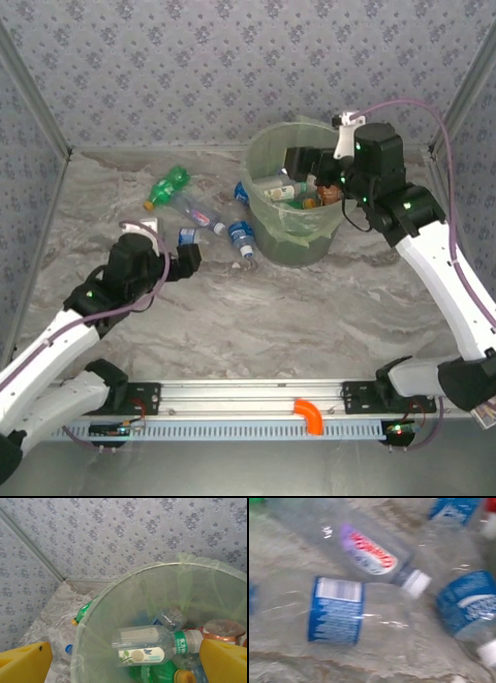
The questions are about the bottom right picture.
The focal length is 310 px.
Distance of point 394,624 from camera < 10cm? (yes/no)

No

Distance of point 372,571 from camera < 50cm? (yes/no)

Yes

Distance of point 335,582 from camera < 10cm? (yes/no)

No

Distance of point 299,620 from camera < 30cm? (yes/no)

Yes

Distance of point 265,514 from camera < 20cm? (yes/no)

No

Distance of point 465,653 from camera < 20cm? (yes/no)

No

